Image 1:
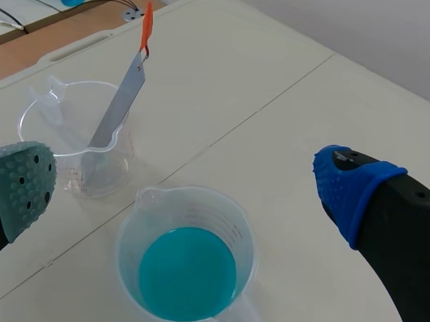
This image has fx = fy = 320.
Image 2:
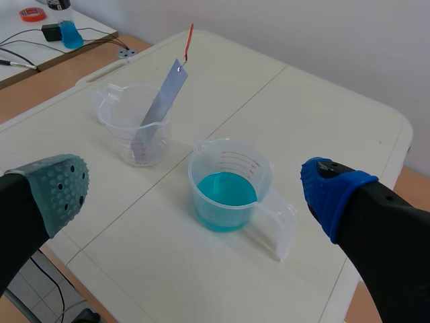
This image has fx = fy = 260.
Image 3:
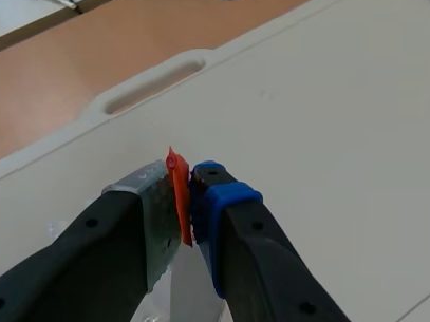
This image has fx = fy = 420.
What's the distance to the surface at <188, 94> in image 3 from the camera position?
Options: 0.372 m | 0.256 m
0.372 m
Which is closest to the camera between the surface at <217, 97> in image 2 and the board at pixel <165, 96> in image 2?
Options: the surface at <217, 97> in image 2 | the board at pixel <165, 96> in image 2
the board at pixel <165, 96> in image 2
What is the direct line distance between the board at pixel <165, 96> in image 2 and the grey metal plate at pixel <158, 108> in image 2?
0.021 m
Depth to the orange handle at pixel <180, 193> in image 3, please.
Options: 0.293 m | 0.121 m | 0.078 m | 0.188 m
0.121 m
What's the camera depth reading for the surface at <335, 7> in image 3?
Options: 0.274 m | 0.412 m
0.412 m
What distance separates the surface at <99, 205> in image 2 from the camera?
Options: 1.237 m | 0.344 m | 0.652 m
0.344 m
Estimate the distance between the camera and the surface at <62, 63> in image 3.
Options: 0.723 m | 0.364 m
0.723 m
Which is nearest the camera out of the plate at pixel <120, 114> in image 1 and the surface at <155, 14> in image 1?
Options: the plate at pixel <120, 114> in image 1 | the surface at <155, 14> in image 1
the plate at pixel <120, 114> in image 1
